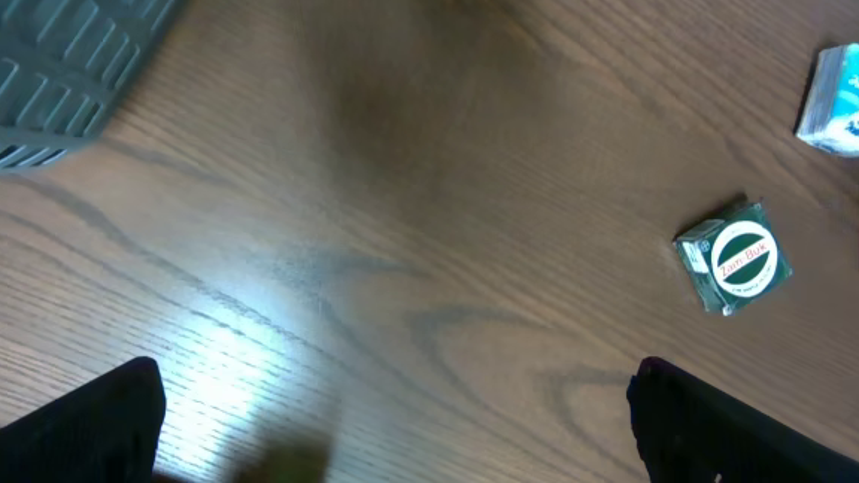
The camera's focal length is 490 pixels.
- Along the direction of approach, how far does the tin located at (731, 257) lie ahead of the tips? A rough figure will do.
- Around 9 in to go.
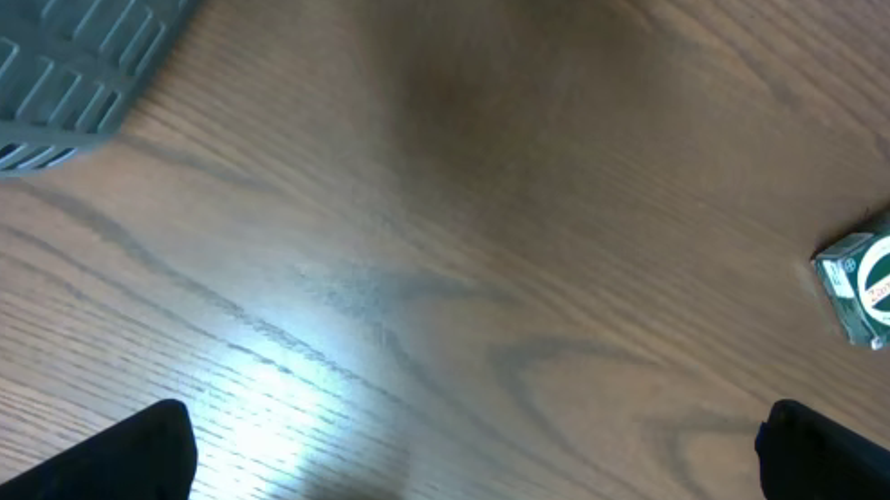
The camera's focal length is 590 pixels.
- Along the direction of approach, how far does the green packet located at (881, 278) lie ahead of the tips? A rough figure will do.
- Around 9 in to go.
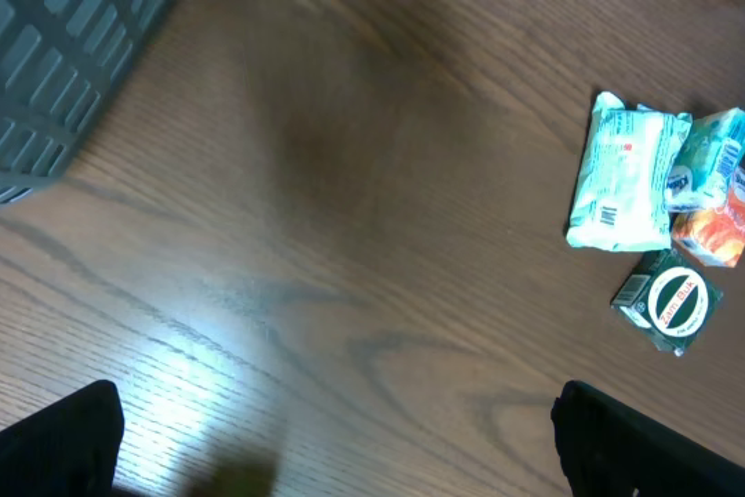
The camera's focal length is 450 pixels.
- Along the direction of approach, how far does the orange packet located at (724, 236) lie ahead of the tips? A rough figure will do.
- Around 10 in to go.
